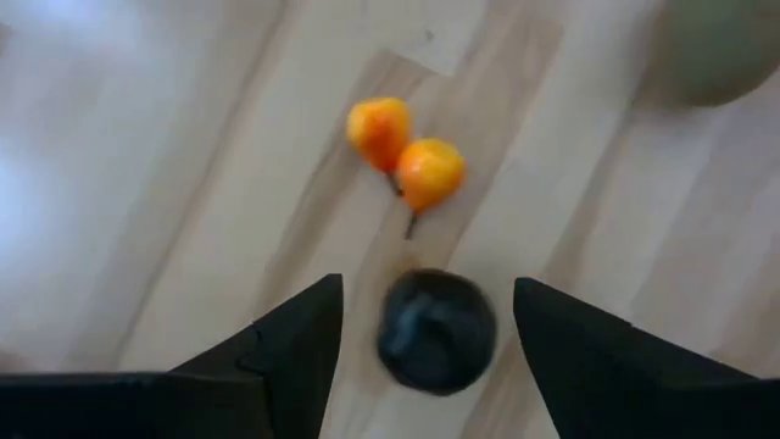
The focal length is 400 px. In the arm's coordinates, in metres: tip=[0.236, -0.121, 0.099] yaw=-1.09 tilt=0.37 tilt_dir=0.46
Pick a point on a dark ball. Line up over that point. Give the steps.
Dark ball: pixel (436, 328)
Where the gripper would land: (416, 269)
Error right in the picture: about 0.007 m
Error up in the picture: about -0.022 m
Picture right, in the arm's axes = (cos(yaw), sin(yaw)) = (cos(-1.09), sin(-1.09)) = (0.462, -0.887)
Picture up, in the arm's axes = (-sin(yaw), cos(yaw)) = (0.887, 0.462)
Move = error right * picture right + error up * picture up = 0.007 * (0.462, -0.887) + (-0.022) * (0.887, 0.462) = (-0.016, -0.016) m
New position = tip + move = (0.236, -0.121) + (-0.016, -0.016) = (0.220, -0.137) m
Length of the move = sqrt((-0.016)^2 + (-0.016)^2) = 0.023 m
Already lined up (within 0.02 m)? 0.023 >= 0.02, so no
